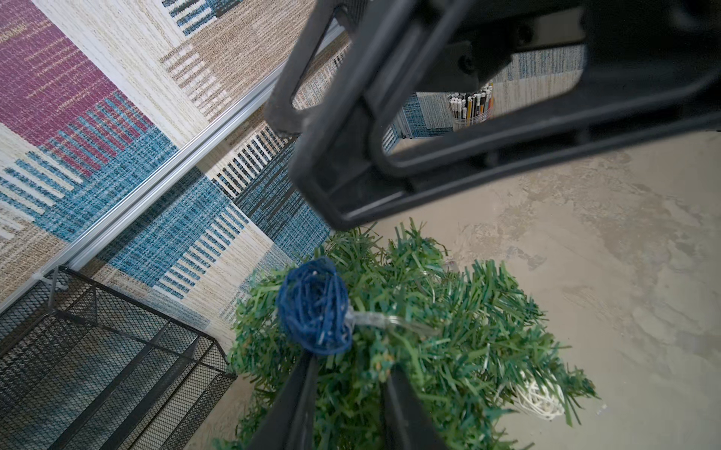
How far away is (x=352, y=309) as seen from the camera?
0.088m

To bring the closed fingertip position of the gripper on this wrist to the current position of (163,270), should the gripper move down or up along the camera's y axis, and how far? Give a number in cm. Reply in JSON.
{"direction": "down", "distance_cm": 4.4}

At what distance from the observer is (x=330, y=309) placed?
0.277 feet

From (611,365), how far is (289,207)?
627mm

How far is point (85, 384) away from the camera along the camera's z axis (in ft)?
1.433

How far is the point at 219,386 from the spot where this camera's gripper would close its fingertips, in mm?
505

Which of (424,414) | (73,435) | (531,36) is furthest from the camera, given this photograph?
(73,435)

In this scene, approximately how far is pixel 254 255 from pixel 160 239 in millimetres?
193

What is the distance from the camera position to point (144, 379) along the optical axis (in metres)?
0.477

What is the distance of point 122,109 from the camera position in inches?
16.01

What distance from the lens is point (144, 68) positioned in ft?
1.364

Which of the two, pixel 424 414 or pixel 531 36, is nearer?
pixel 424 414

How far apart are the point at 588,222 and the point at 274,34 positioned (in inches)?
27.53

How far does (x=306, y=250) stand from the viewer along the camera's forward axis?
72.3 centimetres

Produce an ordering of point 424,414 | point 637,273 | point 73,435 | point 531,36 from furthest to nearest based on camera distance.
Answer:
point 73,435
point 637,273
point 531,36
point 424,414

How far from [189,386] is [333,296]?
0.608 metres

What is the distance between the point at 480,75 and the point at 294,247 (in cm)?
63.8

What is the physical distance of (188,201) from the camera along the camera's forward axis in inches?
19.79

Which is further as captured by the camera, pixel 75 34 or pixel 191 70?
pixel 191 70

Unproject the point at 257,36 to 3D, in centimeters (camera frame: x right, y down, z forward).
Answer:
(-19.2, -36.1, 53.4)

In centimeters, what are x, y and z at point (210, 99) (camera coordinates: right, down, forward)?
(-27.0, -22.0, 49.5)

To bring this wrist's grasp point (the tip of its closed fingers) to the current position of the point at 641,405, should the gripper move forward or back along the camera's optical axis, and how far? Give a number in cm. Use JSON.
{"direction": "forward", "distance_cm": 18.5}

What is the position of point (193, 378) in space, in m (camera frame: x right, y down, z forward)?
(-0.317, 0.307, 0.516)

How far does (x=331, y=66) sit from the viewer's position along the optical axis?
2.235ft

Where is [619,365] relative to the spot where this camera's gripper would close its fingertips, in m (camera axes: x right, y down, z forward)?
(0.330, 0.116, 0.211)

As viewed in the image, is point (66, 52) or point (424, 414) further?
point (66, 52)

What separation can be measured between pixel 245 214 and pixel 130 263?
22.1cm
